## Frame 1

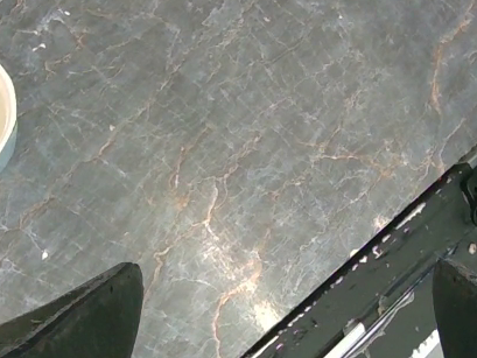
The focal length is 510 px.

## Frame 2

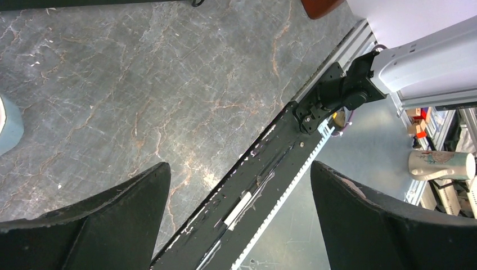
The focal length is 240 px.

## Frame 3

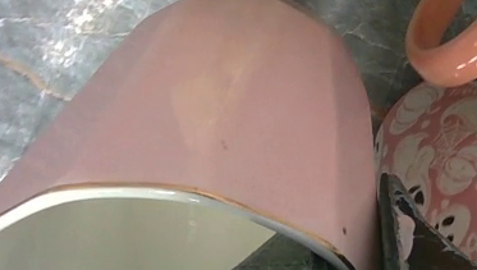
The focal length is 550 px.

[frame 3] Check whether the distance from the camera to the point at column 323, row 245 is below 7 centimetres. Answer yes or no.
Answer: No.
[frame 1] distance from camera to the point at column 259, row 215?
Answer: Approximately 43.7 centimetres.
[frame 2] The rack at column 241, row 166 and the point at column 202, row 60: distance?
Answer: Approximately 19.5 centimetres.
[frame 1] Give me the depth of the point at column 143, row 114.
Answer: Approximately 41.0 centimetres.
